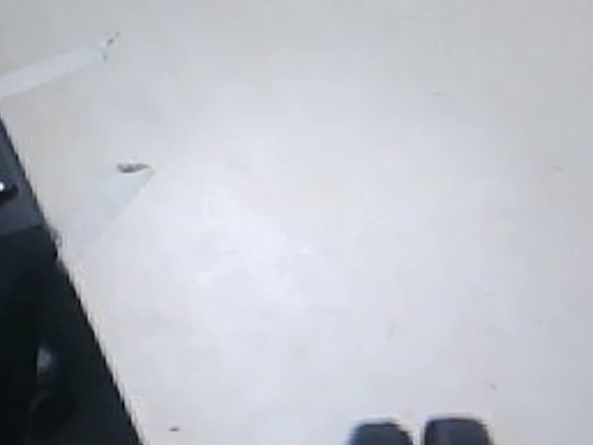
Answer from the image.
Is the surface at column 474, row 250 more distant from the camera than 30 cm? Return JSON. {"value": true}
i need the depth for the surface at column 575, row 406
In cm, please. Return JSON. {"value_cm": 45.6}
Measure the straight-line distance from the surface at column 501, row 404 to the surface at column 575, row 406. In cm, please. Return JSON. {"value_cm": 3.0}
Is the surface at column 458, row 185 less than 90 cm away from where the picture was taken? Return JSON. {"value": true}
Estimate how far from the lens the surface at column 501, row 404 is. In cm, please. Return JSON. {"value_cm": 46.3}
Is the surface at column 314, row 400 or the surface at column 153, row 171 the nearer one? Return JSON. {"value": "surface at column 314, row 400"}
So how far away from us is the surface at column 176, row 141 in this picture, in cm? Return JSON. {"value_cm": 59.8}
